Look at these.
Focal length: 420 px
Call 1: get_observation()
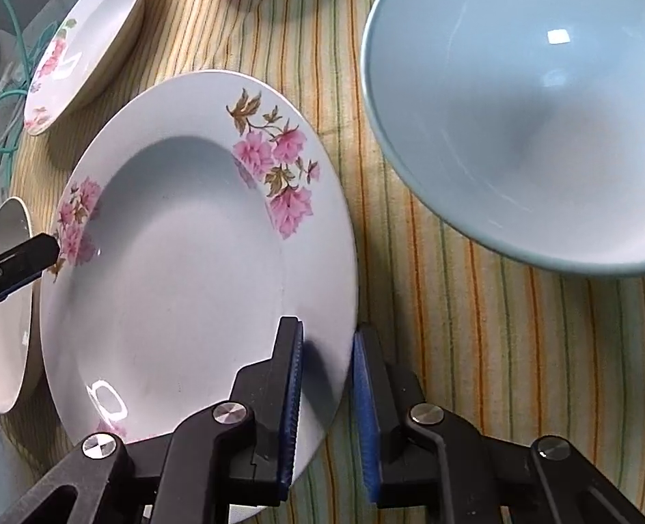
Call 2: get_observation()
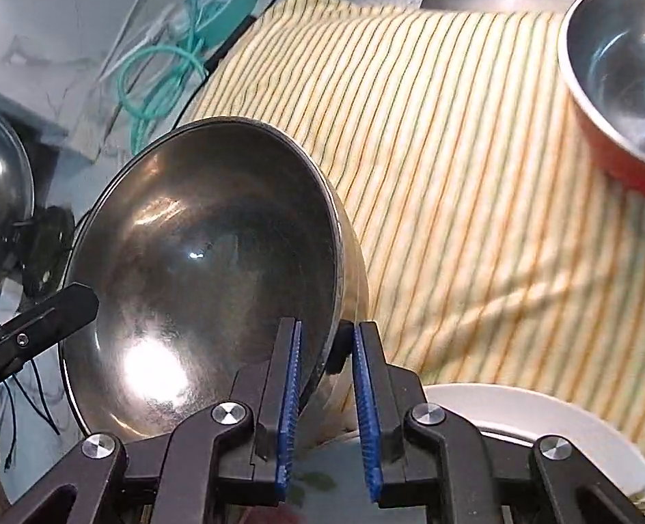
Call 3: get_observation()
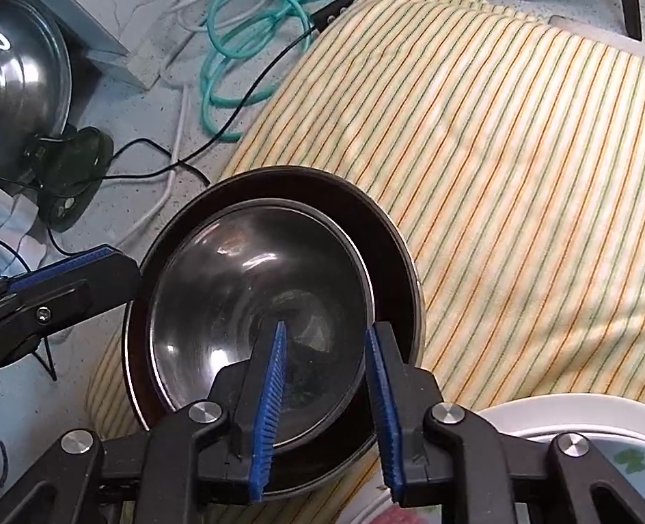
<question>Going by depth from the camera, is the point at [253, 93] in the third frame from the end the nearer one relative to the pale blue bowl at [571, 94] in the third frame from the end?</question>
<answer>no</answer>
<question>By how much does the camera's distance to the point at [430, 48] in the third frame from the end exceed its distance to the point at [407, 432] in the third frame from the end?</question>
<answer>2.6 cm</answer>
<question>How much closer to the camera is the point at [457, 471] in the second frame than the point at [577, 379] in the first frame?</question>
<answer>4.6 cm</answer>
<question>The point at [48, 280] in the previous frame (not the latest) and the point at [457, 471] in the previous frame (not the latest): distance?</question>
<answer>51.5 cm</answer>
